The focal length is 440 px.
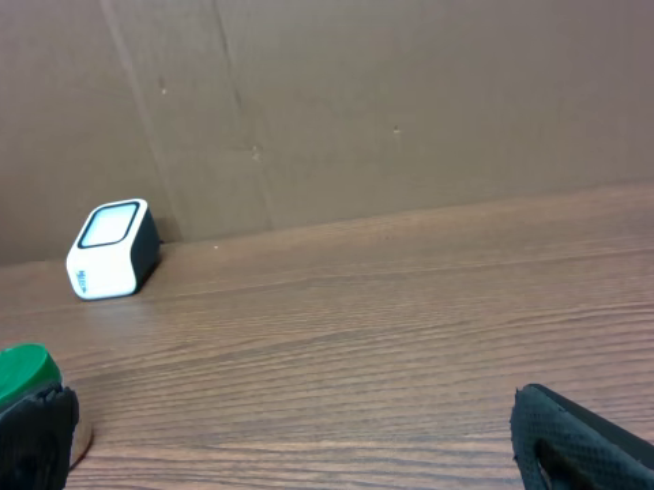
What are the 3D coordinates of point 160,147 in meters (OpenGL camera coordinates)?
(-0.239, 0.139, -0.618)

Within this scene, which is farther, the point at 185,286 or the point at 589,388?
the point at 185,286

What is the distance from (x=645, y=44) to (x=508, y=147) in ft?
0.566

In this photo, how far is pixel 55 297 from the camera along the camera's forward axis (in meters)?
0.584

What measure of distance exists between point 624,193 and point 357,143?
1.089 ft

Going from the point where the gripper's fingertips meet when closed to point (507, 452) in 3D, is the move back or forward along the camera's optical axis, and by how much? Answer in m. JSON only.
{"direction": "forward", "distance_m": 0.182}

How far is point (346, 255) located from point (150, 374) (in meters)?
0.259

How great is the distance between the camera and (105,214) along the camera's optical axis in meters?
0.590

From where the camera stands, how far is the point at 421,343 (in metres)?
0.378

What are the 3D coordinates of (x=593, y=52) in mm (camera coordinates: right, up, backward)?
(304, 221, -517)

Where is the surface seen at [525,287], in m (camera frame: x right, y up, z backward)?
(0.184, -0.040, -0.422)

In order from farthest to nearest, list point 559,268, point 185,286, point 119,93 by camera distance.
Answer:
point 119,93, point 185,286, point 559,268

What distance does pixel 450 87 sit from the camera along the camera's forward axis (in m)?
0.549

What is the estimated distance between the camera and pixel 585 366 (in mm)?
327

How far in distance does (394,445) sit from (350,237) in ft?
1.060

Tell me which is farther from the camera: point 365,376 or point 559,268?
point 559,268

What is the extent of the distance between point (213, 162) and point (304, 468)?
1.476 ft

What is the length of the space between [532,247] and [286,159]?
0.325 meters

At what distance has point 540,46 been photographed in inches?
20.46

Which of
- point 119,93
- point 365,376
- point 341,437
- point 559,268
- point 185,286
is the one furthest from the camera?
point 119,93

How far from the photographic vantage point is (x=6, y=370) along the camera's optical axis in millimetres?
298

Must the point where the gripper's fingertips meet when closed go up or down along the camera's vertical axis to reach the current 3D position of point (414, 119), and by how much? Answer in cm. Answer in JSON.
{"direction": "up", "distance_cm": 19.5}

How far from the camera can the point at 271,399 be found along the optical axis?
0.349 meters

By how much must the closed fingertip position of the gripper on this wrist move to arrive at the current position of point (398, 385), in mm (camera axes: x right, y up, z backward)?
(59, -73, -245)

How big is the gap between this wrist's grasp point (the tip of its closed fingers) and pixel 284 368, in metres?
0.295

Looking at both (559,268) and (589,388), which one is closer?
(589,388)

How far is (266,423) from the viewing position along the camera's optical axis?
32.8 centimetres
